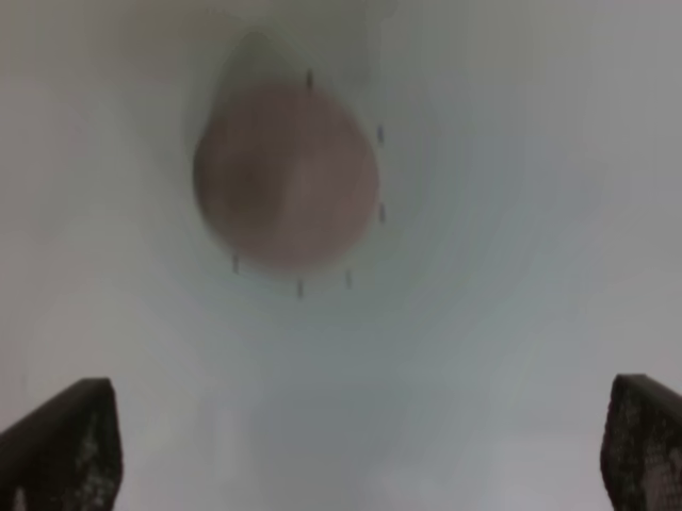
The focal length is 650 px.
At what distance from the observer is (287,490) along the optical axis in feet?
0.75

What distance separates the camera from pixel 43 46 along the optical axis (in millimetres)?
224

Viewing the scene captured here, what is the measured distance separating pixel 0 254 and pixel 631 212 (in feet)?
0.72

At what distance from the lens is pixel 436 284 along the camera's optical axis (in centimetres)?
23.1

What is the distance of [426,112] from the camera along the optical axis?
224 mm

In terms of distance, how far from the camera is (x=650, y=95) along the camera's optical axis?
223mm

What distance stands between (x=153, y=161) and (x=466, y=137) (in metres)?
0.11

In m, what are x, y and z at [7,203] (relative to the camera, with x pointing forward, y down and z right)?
(0.226, -0.018, -0.116)

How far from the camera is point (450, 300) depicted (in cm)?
23.1

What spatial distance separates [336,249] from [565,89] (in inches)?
3.76

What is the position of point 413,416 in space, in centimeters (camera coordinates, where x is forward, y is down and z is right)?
(23.4, 5.8, 2.5)

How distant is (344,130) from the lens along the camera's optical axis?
8.86 inches

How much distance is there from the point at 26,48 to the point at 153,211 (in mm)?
70

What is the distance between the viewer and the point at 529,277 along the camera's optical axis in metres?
0.23

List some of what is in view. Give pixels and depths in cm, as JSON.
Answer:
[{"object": "peach", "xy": [286, 181], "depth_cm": 22.4}]
